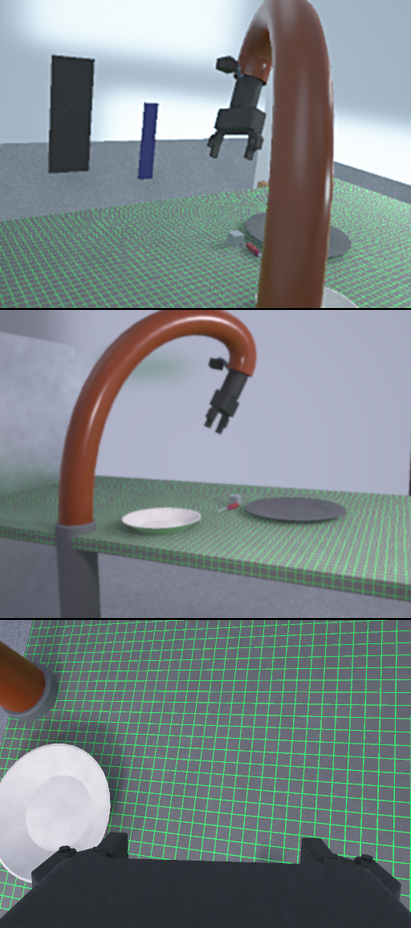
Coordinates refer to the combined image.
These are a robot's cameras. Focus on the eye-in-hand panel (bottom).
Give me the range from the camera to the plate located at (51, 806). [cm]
44.0 centimetres
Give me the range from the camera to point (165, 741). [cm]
42.4 centimetres
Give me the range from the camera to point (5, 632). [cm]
172.4 centimetres
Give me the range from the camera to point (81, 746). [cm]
45.4 centimetres
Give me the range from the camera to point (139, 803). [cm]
41.4 centimetres
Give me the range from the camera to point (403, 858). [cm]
33.0 centimetres
